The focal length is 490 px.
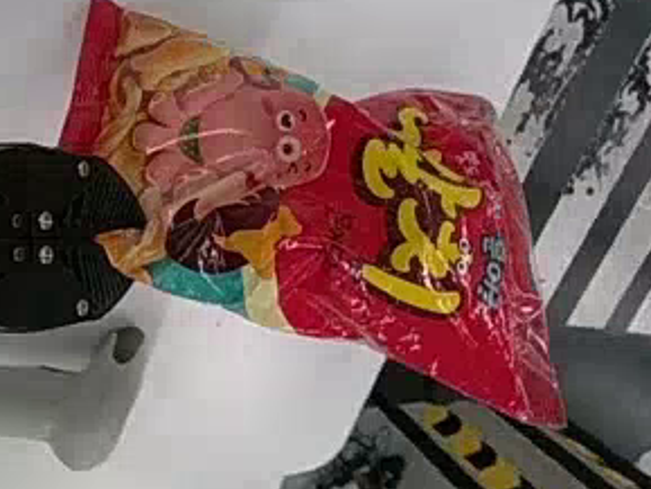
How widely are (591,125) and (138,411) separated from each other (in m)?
2.13

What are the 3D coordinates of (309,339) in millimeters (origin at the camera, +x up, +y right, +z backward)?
(-86, -15, -447)

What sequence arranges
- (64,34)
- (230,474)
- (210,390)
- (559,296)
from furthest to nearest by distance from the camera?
(559,296) > (230,474) > (210,390) > (64,34)

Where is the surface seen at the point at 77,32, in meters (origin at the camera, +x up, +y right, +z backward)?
(0.110, -0.129, -0.243)

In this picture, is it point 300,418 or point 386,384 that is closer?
point 300,418

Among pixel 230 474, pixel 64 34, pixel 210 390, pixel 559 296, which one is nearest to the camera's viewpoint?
pixel 64 34

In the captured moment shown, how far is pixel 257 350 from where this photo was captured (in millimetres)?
417

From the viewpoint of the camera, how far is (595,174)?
2.22 m

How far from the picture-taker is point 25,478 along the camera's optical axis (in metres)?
0.34

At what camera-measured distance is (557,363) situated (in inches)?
116.00

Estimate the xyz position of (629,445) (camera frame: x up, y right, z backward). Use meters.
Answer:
(-1.961, 2.965, -4.979)

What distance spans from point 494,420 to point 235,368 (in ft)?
7.07

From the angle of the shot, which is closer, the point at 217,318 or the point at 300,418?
the point at 217,318

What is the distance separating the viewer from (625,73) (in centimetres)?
199.4

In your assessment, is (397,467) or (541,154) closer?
(541,154)

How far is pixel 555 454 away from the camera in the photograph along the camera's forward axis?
1.87m

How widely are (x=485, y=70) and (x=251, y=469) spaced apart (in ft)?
1.42

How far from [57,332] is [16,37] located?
17.9cm

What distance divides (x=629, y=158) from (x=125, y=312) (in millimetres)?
2577

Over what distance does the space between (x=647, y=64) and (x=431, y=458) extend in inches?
71.97

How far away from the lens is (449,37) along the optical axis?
1.270ft

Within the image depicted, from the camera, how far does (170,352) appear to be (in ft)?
1.20

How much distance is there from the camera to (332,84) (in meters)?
0.34
